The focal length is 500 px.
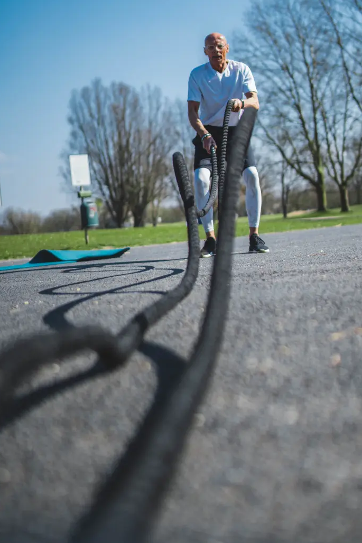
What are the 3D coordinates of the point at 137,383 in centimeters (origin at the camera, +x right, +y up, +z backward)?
(-12, -32, -147)

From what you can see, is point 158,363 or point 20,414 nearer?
point 20,414

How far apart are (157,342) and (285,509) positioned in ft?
2.92

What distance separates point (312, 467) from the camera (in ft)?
3.50

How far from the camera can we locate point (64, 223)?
58393 millimetres

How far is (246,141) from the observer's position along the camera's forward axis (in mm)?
2390

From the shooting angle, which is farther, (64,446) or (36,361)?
(64,446)

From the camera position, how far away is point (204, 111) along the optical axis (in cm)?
515

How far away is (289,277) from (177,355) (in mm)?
1463

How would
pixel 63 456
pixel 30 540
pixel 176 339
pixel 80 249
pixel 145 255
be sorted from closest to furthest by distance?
pixel 30 540, pixel 63 456, pixel 176 339, pixel 145 255, pixel 80 249

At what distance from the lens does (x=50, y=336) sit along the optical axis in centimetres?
109

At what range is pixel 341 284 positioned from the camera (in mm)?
2436

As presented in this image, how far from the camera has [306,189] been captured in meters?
56.1

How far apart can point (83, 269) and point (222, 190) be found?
3.28 meters

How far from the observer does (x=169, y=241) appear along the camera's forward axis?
42.9ft

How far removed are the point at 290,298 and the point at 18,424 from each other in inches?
51.5

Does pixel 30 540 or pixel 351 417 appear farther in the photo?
pixel 351 417

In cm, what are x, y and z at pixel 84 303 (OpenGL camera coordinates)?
(-49, -16, -260)

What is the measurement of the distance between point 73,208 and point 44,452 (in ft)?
183

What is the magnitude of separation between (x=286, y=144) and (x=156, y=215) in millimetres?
24047

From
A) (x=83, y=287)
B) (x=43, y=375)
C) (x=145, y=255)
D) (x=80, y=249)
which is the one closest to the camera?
(x=43, y=375)

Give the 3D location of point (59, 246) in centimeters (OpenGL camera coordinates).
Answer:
(-332, 70, -1384)

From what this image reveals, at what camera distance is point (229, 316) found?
2.00 meters
